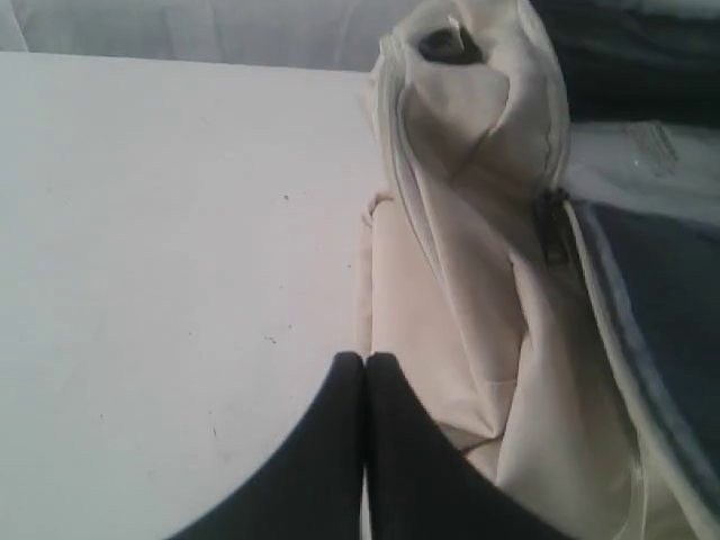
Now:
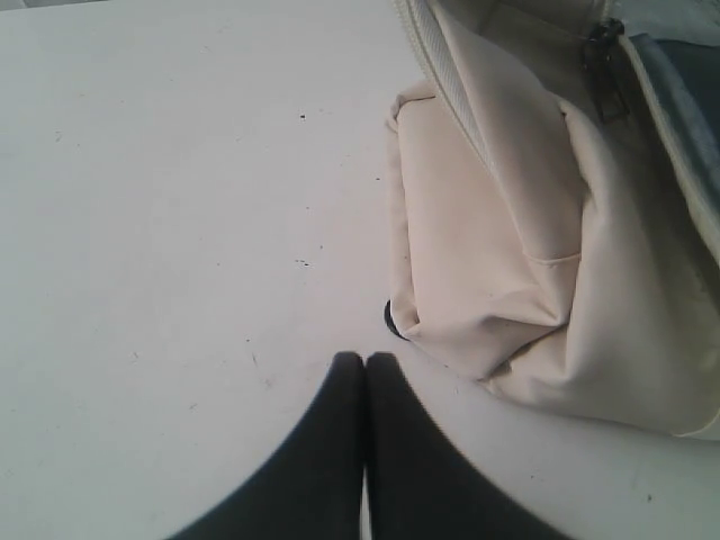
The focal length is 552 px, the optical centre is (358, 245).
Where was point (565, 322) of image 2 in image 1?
[500, 435]
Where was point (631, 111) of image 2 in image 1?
[570, 260]
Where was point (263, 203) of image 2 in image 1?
[240, 278]
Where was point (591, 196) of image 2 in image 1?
[529, 335]
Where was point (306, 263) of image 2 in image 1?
[274, 341]
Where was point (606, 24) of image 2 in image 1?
[555, 190]
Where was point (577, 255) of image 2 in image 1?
[514, 381]
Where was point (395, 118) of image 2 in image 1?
[371, 214]
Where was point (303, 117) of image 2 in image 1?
[286, 198]
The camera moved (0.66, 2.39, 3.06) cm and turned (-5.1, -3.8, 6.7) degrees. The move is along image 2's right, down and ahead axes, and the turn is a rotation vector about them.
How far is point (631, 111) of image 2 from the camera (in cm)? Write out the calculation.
In image 1: (570, 260)
Lens distortion: small
Corrected for the turn = (570, 260) rotated by (5.1, 3.8, -6.7) degrees = (611, 183)
Parallax in y = 183 - 111 = 72 px
Pixels from centre = 183 - 245 = -62 px
Depth = (focal length * move down - pixels from centre * move ahead) / parallax = (552 * 2.39 - (-62) * 3.06) / 72 = (1319.28 - (-189.72)) / 72 = 1509 / 72 = 21.0 cm
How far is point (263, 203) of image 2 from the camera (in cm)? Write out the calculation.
In image 1: (240, 278)
Lens distortion: small
Corrected for the turn = (240, 278) rotated by (5.1, 3.8, -6.7) degrees = (280, 240)
Parallax in y = 240 - 203 = 37 px
Pixels from centre = 240 - 245 = -5 px
Depth = (focal length * move down - pixels from centre * move ahead) / parallax = (552 * 2.39 - (-5) * 3.06) / 37 = (1319.28 - (-15.3)) / 37 = 1334.58 / 37 = 36.1 cm
